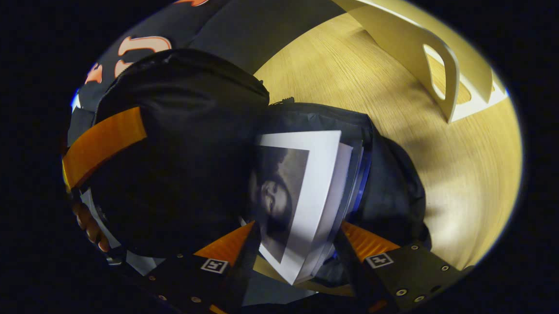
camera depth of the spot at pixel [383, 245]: 63 mm
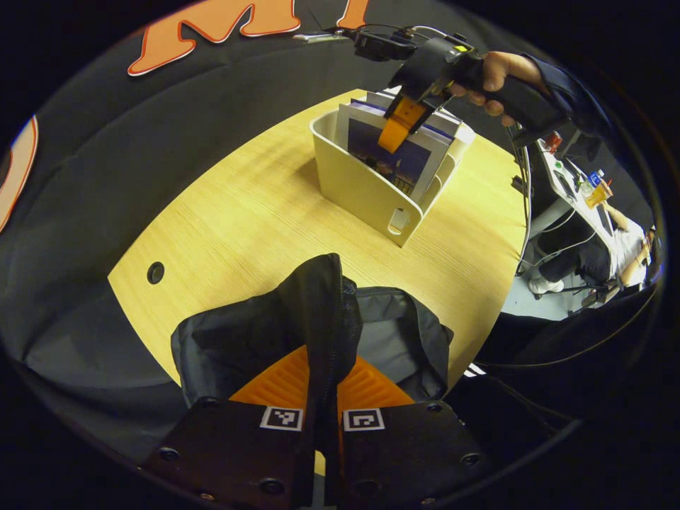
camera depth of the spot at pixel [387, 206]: 358 mm
